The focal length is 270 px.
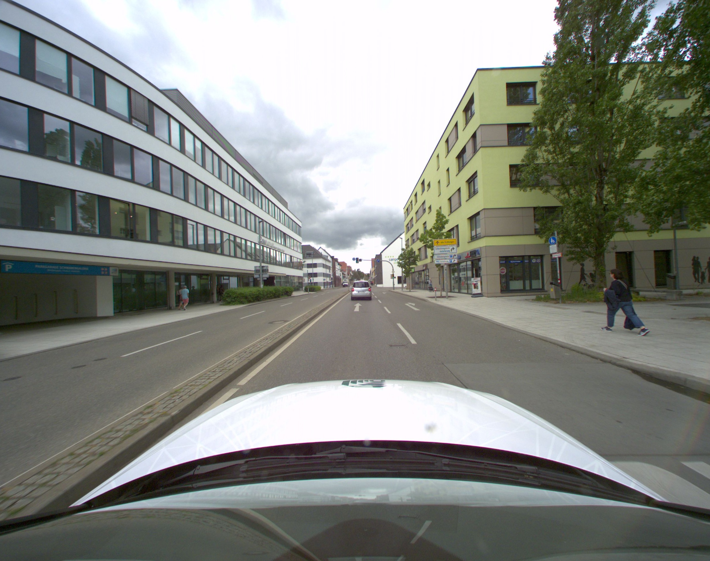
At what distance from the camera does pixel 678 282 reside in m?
14.4

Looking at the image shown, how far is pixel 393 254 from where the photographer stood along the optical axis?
78.3 meters

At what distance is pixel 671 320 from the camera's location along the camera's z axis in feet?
26.4

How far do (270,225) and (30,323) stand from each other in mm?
28578

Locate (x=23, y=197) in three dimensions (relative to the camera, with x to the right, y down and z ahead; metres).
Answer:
(-16.32, -3.87, 12.89)

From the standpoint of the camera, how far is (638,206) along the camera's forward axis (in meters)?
8.47

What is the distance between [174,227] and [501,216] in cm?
2437

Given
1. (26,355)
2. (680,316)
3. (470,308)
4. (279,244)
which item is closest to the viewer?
(26,355)

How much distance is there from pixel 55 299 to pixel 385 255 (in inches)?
2693

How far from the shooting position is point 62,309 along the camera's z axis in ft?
49.7

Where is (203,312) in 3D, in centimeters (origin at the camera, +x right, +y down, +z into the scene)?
(-998, 210, 1689)

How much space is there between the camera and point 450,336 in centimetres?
732

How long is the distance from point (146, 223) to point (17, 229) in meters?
8.66

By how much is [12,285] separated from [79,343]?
45.0 ft

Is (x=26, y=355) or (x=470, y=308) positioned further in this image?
(x=470, y=308)

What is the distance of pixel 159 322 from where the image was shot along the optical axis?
493 inches

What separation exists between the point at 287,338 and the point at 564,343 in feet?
22.2

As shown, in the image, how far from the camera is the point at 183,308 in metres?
18.4

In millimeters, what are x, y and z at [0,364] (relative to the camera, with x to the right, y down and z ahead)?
(-8264, 1949, 6112)

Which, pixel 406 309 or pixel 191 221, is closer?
pixel 406 309

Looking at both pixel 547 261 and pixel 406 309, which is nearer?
pixel 406 309

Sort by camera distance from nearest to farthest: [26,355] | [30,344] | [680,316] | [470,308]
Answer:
[26,355] < [30,344] < [680,316] < [470,308]

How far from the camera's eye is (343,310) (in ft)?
47.6
